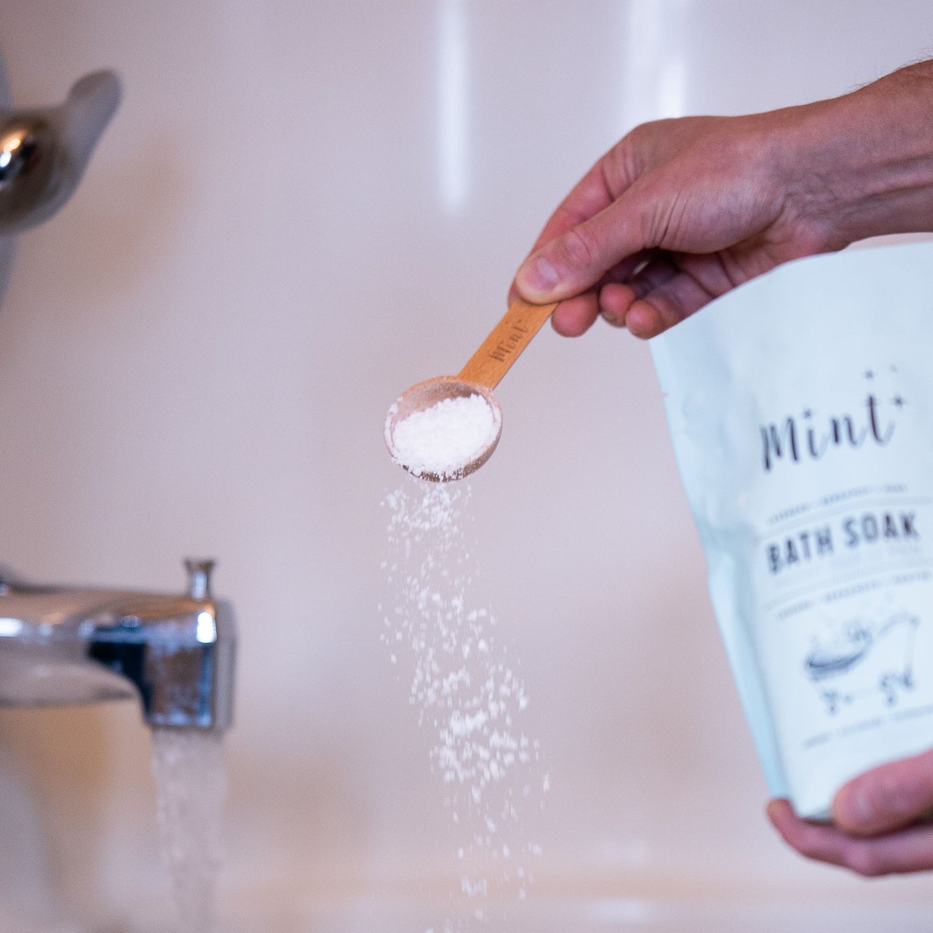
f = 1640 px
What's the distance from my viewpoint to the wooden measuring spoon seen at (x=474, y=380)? approximately 45.3 cm
